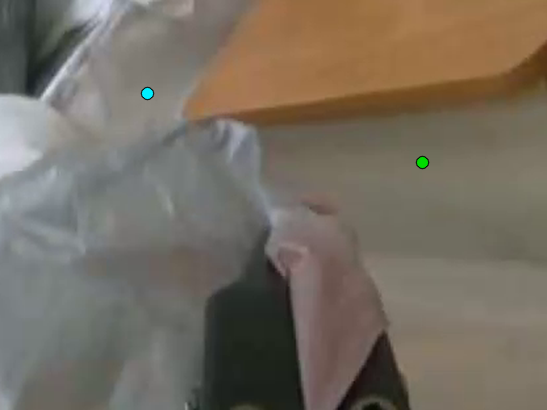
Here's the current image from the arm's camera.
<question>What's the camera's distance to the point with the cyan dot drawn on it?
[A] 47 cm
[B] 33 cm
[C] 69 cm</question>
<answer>[C] 69 cm</answer>
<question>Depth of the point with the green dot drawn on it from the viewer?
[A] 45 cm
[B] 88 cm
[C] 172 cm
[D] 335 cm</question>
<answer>[A] 45 cm</answer>
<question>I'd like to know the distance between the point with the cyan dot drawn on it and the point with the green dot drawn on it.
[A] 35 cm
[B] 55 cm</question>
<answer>[A] 35 cm</answer>
